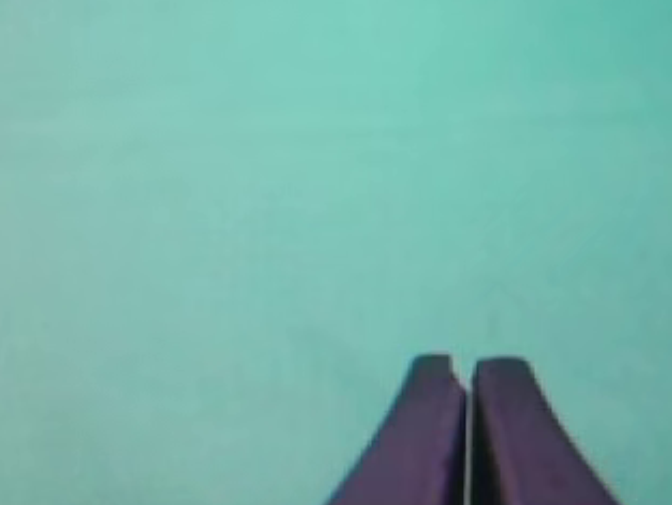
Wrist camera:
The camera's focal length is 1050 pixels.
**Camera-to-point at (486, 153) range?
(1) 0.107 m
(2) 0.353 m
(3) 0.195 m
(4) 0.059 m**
2

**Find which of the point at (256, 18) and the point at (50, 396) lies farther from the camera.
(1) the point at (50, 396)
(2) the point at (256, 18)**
2

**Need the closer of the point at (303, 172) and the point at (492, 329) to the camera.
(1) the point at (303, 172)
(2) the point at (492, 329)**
2

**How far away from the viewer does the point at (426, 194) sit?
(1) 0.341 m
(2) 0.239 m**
1

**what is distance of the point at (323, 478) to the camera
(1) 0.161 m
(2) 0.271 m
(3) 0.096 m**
2

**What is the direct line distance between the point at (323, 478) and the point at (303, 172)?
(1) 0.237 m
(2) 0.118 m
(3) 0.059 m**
2

